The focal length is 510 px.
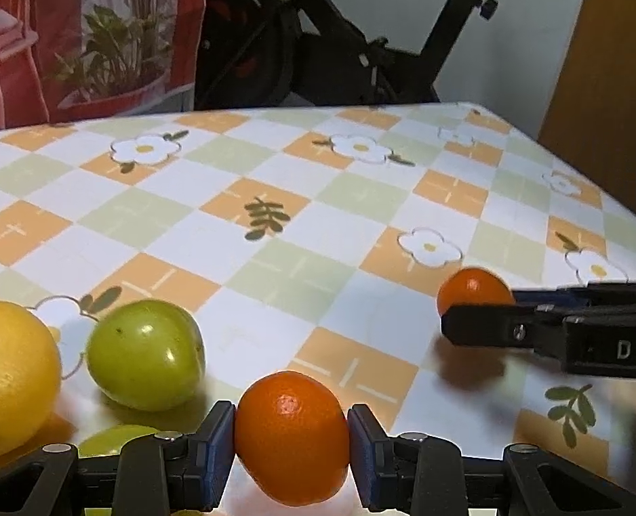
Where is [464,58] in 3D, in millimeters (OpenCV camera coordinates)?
(426, -578, 1343)

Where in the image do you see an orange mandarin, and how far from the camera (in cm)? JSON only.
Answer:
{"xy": [293, 437], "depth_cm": 13.1}

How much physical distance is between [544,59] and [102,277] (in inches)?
53.52

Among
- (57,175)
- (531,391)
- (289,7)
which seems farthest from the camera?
(289,7)

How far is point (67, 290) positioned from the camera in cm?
24.6

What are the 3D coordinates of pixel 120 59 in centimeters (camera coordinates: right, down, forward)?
(-43.9, -45.9, 102.7)

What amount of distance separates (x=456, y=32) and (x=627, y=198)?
1.804ft

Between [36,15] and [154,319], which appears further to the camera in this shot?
[36,15]

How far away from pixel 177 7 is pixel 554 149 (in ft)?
2.994

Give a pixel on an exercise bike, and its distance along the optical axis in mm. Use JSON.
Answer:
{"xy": [342, 66], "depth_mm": 1240}

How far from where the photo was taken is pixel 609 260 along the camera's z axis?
35.7 centimetres

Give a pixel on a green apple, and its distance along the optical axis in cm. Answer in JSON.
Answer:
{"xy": [145, 355], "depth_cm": 17.6}

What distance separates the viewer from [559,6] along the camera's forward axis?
1.138m

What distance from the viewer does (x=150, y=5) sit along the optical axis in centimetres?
102.9

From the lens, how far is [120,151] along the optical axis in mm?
375

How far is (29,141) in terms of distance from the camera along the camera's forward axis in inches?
14.73

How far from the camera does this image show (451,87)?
1.404 metres

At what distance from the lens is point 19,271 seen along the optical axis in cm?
24.9

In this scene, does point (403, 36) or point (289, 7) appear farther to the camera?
point (403, 36)

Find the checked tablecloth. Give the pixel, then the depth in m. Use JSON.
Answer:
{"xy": [191, 217], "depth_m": 0.314}

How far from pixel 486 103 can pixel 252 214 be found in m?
1.259
